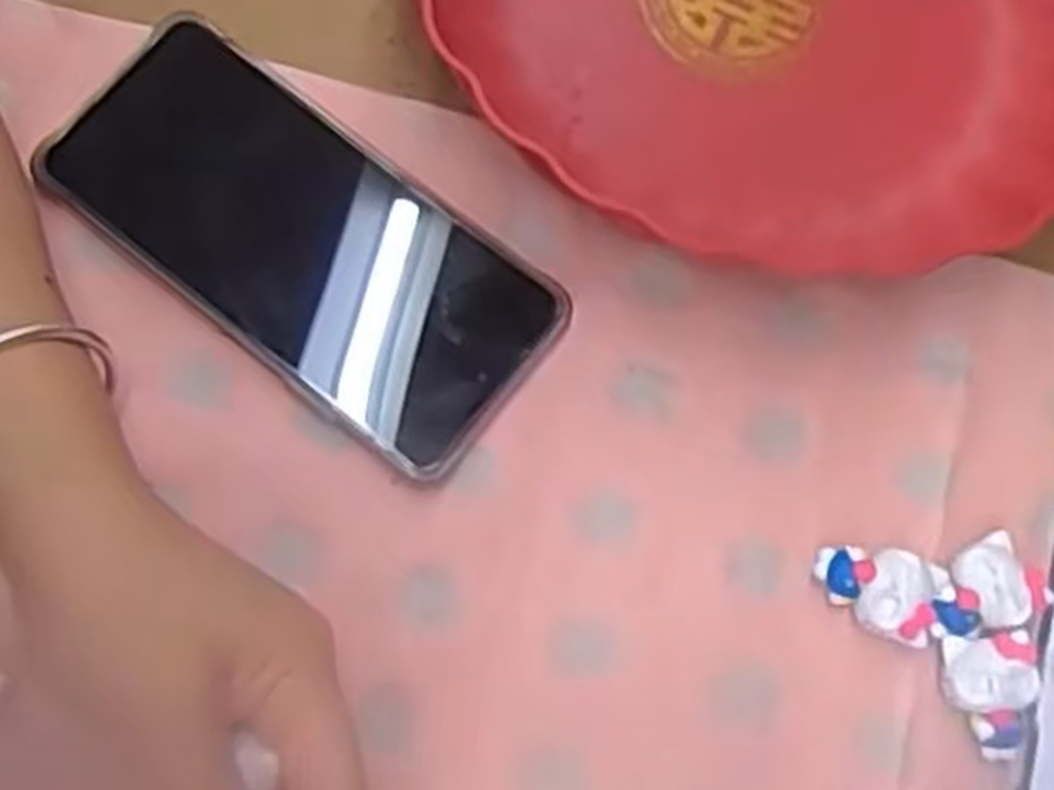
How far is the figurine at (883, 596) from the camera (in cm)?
37.1
